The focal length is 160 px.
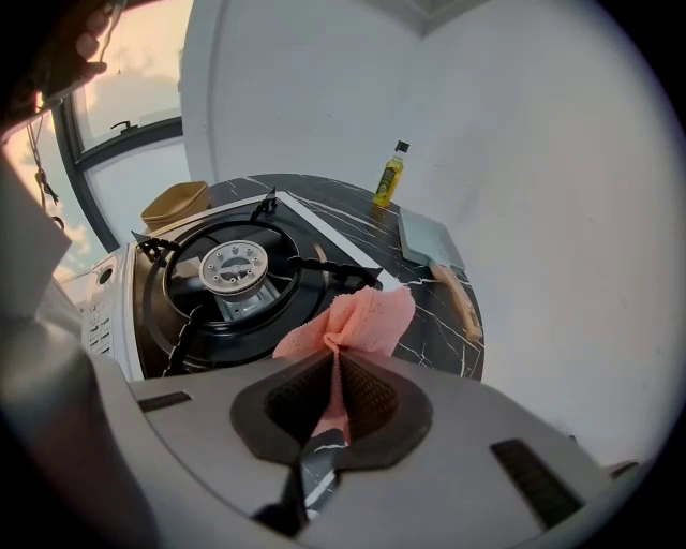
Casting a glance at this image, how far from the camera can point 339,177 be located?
88.5 centimetres

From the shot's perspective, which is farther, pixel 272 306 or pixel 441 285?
pixel 441 285

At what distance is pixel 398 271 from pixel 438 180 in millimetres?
635

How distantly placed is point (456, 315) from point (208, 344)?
0.37m

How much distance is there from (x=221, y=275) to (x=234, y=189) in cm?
40.9

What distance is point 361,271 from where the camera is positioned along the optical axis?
5.91 inches

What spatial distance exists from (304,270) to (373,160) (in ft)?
3.37

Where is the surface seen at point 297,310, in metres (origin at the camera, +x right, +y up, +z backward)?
(-0.035, -0.032, -0.126)

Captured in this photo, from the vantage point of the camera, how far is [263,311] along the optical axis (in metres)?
0.11

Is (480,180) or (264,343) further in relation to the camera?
(480,180)

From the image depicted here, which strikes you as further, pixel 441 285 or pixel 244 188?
pixel 244 188

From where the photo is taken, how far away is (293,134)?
0.61 metres

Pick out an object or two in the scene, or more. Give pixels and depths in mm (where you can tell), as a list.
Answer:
- black burner (234,268): 147 mm
- pink cloth (353,322)

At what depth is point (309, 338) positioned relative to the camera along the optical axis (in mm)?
108

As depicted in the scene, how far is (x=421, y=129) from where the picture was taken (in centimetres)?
61.3

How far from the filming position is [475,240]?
558 mm

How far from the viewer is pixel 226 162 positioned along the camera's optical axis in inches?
22.43

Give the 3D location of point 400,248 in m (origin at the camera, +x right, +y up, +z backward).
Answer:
(0.142, 0.054, -0.373)
